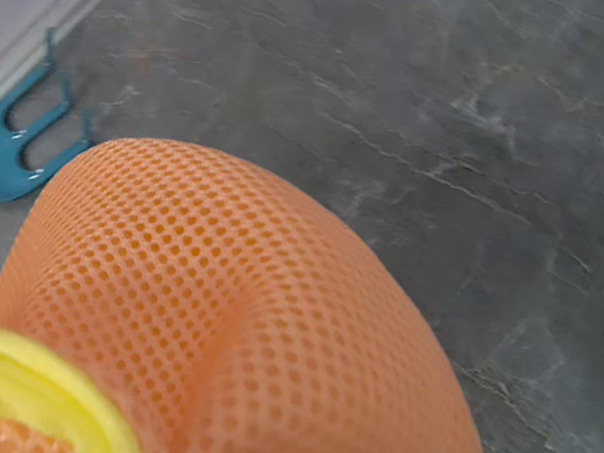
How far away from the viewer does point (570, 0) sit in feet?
0.972

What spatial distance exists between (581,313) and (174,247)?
0.193m

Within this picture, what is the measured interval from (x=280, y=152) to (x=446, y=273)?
89mm

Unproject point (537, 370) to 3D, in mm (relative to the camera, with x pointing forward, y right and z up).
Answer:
(258, 82, -50)

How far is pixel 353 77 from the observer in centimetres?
30.5

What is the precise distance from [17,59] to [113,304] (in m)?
0.313

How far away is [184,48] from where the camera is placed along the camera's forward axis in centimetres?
32.9

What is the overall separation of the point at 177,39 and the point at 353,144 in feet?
0.384

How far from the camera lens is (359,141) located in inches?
11.62

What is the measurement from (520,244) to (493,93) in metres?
0.063

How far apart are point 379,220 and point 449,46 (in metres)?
0.082

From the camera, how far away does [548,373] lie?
257mm

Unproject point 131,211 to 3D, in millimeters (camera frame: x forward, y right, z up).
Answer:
(116, -34, 3)

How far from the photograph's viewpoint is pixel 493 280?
26.9 centimetres

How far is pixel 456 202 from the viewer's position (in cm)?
28.0

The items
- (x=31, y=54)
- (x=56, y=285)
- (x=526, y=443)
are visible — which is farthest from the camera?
(x=31, y=54)

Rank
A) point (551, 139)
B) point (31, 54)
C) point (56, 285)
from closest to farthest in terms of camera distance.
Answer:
point (56, 285)
point (551, 139)
point (31, 54)

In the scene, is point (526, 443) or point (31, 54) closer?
point (526, 443)

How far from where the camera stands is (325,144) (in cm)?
29.8

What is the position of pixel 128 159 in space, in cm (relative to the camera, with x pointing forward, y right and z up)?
(12.5, -3.8, 1.4)

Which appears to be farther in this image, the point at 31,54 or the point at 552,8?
the point at 31,54

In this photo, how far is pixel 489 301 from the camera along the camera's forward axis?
26.7 centimetres
